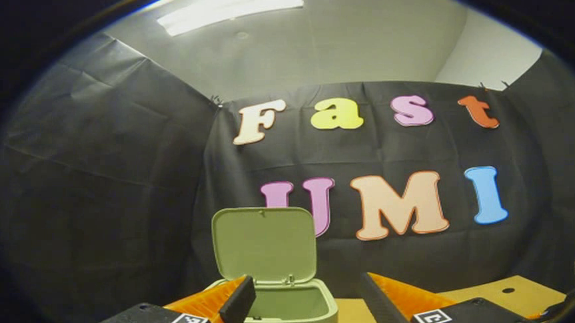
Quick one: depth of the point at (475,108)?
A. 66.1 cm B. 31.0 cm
A
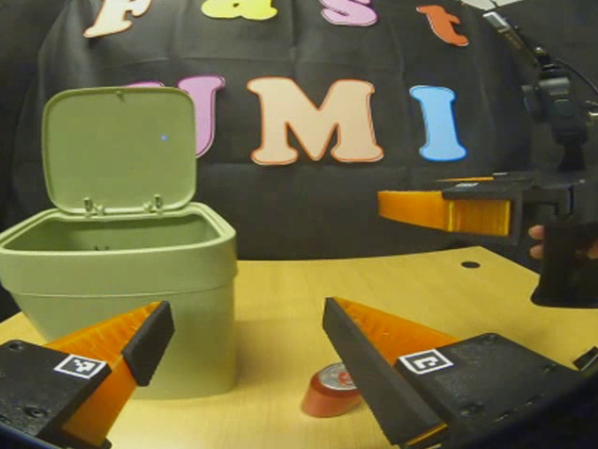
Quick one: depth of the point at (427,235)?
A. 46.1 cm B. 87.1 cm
B
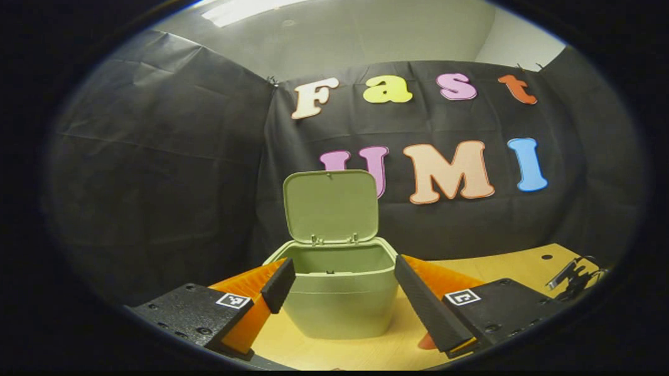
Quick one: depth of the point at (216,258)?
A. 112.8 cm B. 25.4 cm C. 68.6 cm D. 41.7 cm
C
